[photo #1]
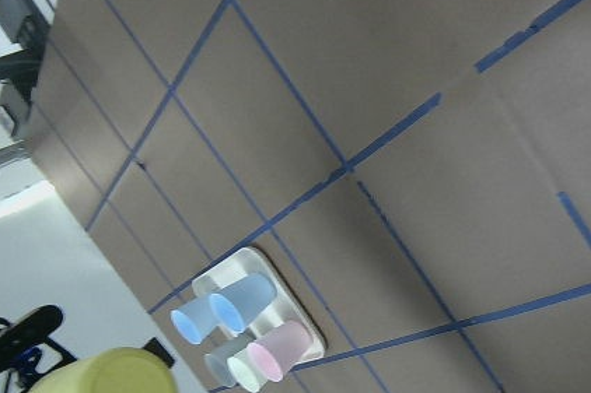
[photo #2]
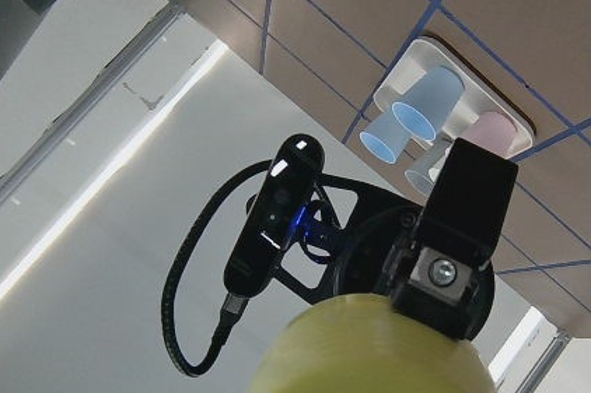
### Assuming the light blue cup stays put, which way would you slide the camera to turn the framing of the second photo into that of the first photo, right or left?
Right.

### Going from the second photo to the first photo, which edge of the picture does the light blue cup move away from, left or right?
Right.

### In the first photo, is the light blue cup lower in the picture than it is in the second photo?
Yes.

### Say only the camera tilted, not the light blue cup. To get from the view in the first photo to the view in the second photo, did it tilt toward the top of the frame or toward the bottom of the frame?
Toward the bottom of the frame.

